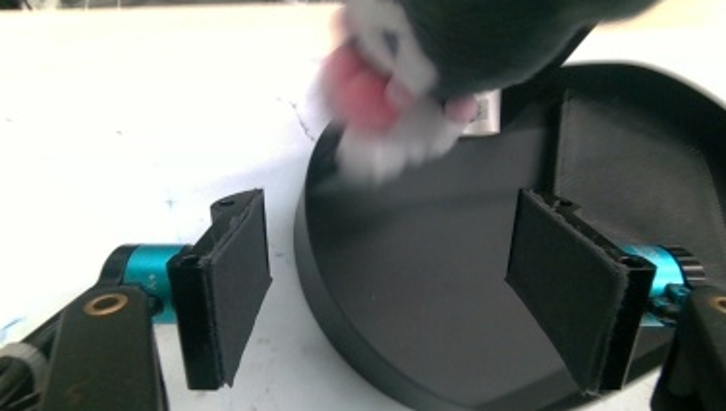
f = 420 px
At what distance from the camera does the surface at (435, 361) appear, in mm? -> 165 millimeters from the camera.
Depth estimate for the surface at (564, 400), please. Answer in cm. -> Approximately 14.5 centimeters.
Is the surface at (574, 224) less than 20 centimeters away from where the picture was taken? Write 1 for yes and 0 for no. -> 1
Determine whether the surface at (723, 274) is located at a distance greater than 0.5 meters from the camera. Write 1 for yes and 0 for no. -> 0
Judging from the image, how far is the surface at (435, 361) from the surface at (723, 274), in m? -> Best guess: 0.160 meters.
